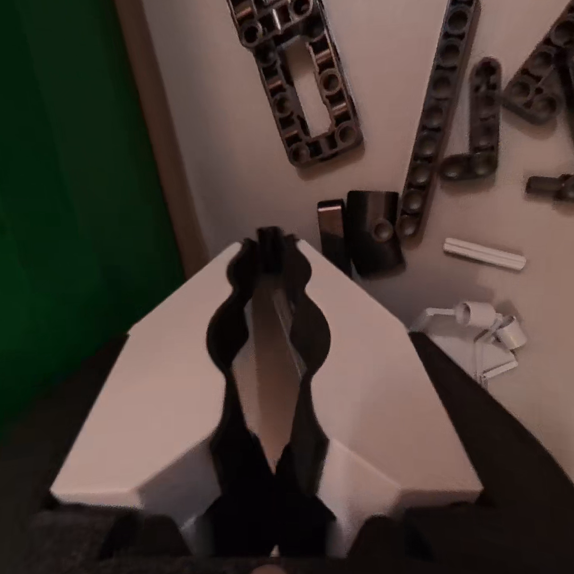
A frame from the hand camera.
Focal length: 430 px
Can you tell how far pixel 322,449 is from the camera? Use a full sentence. Answer: The depth of pixel 322,449 is 7.0 cm.
Which is farther away in this picture, pixel 413,490 or pixel 301,176? Use a full sentence. Answer: Of the pair pixel 413,490 and pixel 301,176, the one farther out is pixel 301,176.
What distance is pixel 513,240 from the camera at? Use a full sentence. Answer: The depth of pixel 513,240 is 13.3 cm.
I'd like to know the distance between pixel 196,189 and pixel 518,503. Use a full sentence. Answer: The segment joining pixel 196,189 and pixel 518,503 has a length of 13.6 cm.
